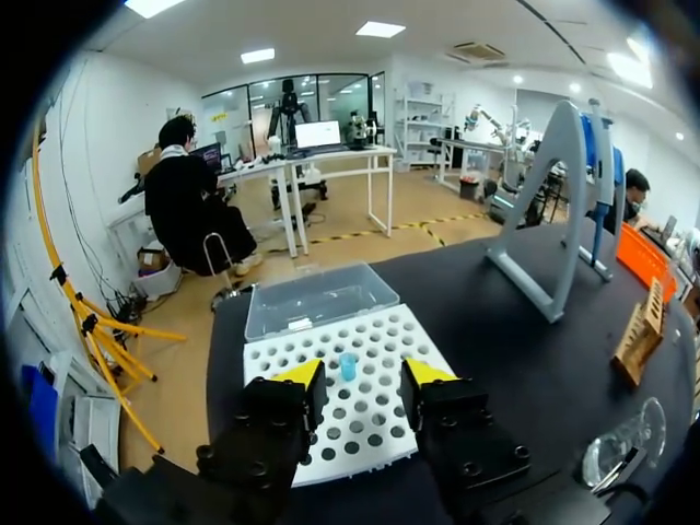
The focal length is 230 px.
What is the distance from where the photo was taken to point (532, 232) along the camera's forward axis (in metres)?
0.432

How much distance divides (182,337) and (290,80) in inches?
116.59

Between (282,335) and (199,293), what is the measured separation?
1752mm

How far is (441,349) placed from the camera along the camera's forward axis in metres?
0.218

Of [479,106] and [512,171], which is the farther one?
[512,171]

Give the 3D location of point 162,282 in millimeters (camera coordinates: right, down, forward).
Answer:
(-1576, 70, 1339)

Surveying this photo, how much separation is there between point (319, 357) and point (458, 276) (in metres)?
0.239

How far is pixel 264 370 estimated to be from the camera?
13.6cm

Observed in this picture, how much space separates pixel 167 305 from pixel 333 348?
1.913 meters

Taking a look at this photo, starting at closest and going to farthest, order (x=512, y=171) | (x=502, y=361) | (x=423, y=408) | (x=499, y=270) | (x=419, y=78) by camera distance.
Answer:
(x=423, y=408) < (x=502, y=361) < (x=499, y=270) < (x=512, y=171) < (x=419, y=78)

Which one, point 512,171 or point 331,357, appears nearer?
point 331,357

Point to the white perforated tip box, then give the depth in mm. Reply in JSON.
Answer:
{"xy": [377, 329], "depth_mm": 161}

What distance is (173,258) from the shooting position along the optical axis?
0.968m

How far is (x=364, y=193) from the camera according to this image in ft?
9.696

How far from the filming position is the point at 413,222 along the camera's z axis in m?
2.198

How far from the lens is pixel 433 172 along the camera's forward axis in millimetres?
4012

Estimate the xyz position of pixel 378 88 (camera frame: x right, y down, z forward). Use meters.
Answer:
(0.424, -4.475, 4.259)

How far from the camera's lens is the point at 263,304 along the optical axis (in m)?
0.233
